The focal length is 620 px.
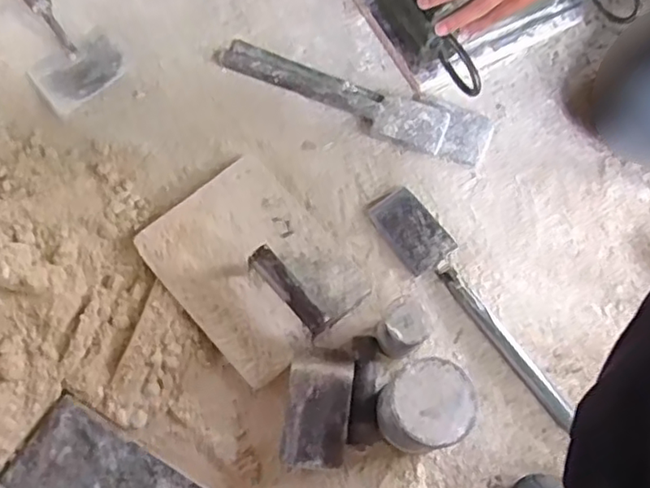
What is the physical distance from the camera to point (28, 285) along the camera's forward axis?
57.8 centimetres

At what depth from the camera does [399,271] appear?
0.661 meters

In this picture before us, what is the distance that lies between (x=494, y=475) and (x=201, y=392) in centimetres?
30.0

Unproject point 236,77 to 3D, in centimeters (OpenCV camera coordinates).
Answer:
(-10.5, -19.8, 73.2)

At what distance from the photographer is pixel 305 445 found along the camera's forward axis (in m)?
0.550

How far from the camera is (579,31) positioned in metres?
0.770

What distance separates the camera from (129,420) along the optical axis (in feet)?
1.953

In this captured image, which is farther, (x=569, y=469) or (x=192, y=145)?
(x=192, y=145)

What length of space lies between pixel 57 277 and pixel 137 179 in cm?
14.8

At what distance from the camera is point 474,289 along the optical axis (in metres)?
0.663

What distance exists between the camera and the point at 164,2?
76.9cm

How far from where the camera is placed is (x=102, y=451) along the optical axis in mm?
575

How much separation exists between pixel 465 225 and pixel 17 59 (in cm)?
55.4

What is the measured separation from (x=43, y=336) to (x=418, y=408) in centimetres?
36.5

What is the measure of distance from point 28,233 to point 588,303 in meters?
0.583

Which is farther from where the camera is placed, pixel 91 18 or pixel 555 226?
pixel 91 18

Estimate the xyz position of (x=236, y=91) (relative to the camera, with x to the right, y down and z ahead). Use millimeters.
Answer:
(-106, -181, 730)

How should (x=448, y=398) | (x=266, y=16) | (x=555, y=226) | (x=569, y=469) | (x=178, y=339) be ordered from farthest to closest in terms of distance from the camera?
(x=266, y=16)
(x=555, y=226)
(x=178, y=339)
(x=448, y=398)
(x=569, y=469)

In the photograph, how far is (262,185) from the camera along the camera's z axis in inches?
26.80

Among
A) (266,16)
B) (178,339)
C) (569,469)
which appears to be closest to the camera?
(569,469)

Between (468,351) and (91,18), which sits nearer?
(468,351)

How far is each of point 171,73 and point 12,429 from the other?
0.426 metres

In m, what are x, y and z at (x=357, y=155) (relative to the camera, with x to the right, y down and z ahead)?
(0.038, -0.102, 0.709)
